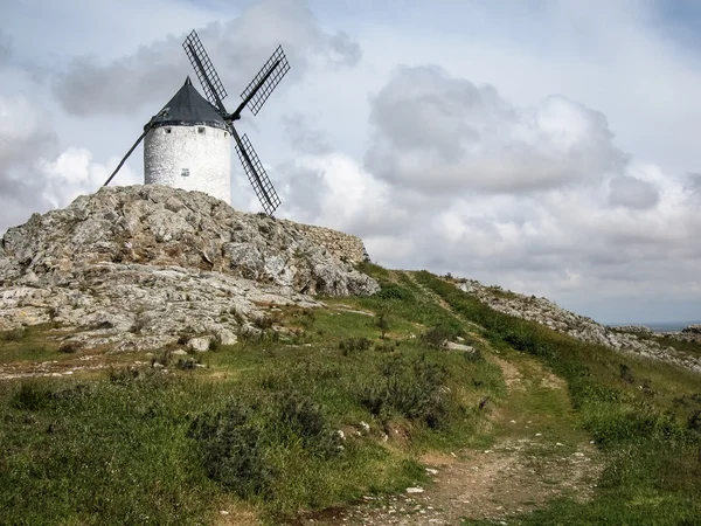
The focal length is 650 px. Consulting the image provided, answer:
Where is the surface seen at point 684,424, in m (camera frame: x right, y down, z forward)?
(11.50, 5.58, 22.47)

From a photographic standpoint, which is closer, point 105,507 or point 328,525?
point 105,507

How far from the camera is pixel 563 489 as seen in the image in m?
16.1

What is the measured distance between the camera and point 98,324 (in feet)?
92.9

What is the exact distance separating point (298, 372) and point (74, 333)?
37.8 feet

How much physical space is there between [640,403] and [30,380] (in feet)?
70.5

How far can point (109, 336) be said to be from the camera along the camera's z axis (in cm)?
2697

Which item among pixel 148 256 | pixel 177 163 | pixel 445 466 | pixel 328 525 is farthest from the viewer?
pixel 177 163

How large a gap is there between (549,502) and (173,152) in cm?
4199

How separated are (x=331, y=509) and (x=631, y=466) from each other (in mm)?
8471

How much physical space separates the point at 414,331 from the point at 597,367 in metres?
10.3

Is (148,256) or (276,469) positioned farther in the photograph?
(148,256)

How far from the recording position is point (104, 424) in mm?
13977

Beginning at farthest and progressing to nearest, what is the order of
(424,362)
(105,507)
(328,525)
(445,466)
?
(424,362) > (445,466) > (328,525) > (105,507)

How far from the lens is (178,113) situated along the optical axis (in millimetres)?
50719

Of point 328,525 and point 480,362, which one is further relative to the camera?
point 480,362

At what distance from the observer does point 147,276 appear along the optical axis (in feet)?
115

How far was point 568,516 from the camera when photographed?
546 inches

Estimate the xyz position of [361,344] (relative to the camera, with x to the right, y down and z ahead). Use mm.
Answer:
(499, 3650, 29297)

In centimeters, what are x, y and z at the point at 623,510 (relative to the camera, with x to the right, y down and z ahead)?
(580, 526, 1386)

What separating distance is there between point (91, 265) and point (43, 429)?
83.0 ft

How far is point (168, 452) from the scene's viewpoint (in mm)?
13008

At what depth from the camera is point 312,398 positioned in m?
18.4
